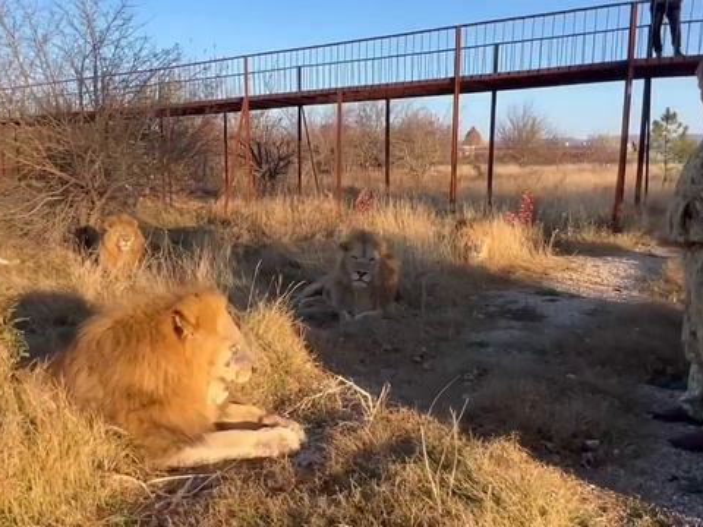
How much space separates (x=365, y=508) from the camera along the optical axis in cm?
314

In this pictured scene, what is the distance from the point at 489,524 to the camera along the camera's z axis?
9.43 feet

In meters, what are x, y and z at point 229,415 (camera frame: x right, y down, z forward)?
(-0.73, 0.91, 4.37)

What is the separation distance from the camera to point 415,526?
116 inches

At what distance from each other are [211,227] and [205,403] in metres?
9.83

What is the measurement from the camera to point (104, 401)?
389 centimetres

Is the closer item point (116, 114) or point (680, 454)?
point (680, 454)

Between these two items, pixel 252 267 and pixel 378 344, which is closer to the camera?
pixel 378 344

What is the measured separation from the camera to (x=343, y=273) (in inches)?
328

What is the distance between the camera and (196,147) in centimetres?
1403

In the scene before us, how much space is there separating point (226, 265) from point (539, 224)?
254 inches

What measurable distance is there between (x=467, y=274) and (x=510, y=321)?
94.3 inches

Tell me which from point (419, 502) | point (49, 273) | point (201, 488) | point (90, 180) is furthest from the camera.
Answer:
point (90, 180)

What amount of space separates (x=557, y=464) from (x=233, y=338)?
6.21ft

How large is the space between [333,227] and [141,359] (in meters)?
9.53

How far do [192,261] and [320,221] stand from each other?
5.20 metres

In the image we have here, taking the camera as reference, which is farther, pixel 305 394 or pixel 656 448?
pixel 305 394

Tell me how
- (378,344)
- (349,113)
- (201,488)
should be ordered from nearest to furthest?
(201,488)
(378,344)
(349,113)

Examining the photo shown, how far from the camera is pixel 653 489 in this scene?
3615 mm

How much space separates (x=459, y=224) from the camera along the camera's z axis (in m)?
11.8

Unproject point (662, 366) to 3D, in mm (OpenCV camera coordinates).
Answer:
(2493, 828, 5956)

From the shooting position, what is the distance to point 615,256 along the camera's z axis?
11.9 meters

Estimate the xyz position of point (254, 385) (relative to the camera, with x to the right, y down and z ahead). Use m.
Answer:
(-0.69, 0.86, 5.16)
